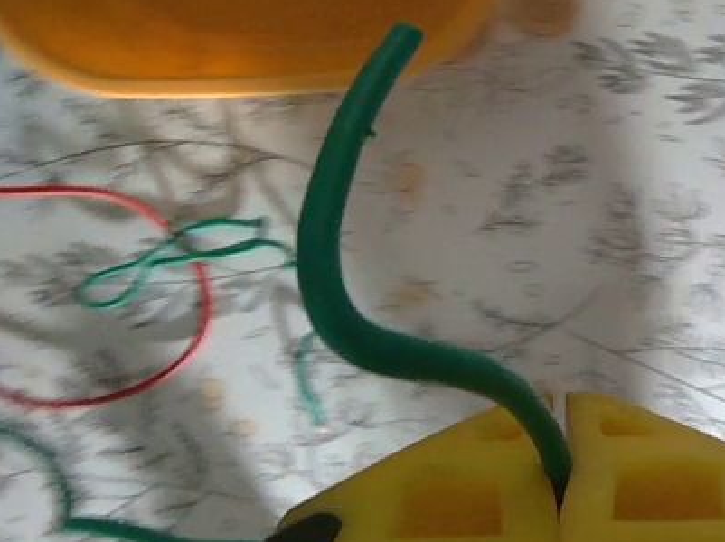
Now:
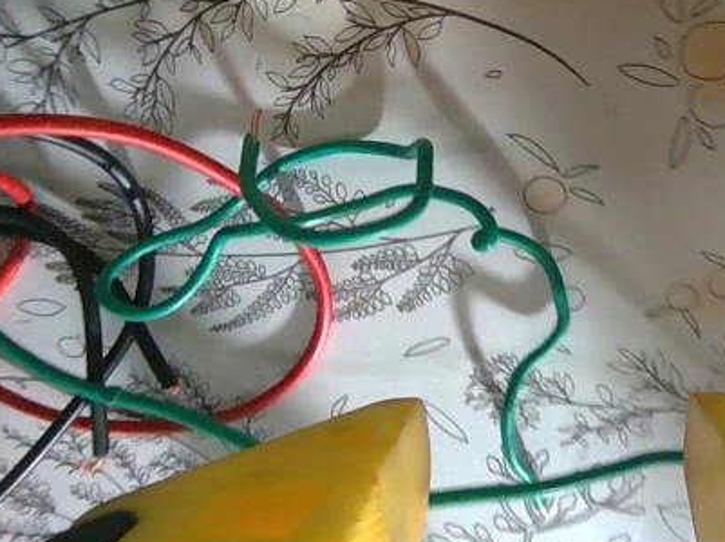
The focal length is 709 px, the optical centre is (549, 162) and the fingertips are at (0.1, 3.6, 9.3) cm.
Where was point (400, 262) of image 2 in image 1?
[245, 284]
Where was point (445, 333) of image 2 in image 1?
[268, 324]
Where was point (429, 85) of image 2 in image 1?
[267, 192]
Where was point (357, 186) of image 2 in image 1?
[225, 242]
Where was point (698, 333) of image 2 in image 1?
[403, 319]
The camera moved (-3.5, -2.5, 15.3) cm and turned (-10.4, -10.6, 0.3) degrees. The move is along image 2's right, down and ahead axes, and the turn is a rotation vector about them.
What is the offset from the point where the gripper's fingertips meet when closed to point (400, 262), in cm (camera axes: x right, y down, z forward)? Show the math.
Match in image 1: (245, 284)
Lens distortion: small
Without the rotation = (245, 284) rotated by (10.4, 10.6, -0.3) degrees = (394, 152)
Parallax in y = 152 - 262 = -110 px
Pixels from centre = 152 - 162 = -10 px
Depth = (focal length · move down - pixels from centre · move ahead) / parallax = (709 · (-2.5) - (-10) · 15.3) / (-110) = (-1772.5 - (-153)) / (-110) = -1619.5 / (-110) = 14.7 cm
Right of the camera = (x - centre x) · depth / focal length = (400 - 549) · 14.7 / 709 = -3.1 cm
Down from the camera = (y - centre y) · depth / focal length = (262 - 162) · 14.7 / 709 = 2.1 cm
From the fingertips = (right, down, depth) - fingertips = (-3.1, 2.1, 14.7) - (0.1, 3.6, 9.3) = (-3.2, -1.5, 5.4) cm
Is that point where the fingertips would close? no
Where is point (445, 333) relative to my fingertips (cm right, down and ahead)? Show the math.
Match in image 1: (268, 324)
Lens distortion: small
Without the rotation = (268, 324) rotated by (10.4, 10.6, -0.3) degrees = (416, 188)
Parallax in y = 188 - 333 = -145 px
Pixels from centre = 188 - 162 = 26 px
Depth = (focal length · move down - pixels from centre · move ahead) / parallax = (709 · (-2.5) - 26 · 15.3) / (-145) = (-1772.5 - 397.8) / (-145) = -2170.3 / (-145) = 15.0 cm
Right of the camera = (x - centre x) · depth / focal length = (445 - 549) · 15.0 / 709 = -2.2 cm
Down from the camera = (y - centre y) · depth / focal length = (333 - 162) · 15.0 / 709 = 3.6 cm
From the fingertips = (right, down, depth) - fingertips = (-2.2, 3.6, 15.0) - (0.1, 3.6, 9.3) = (-2.3, 0.0, 5.7) cm
Is that point where the fingertips would close? no
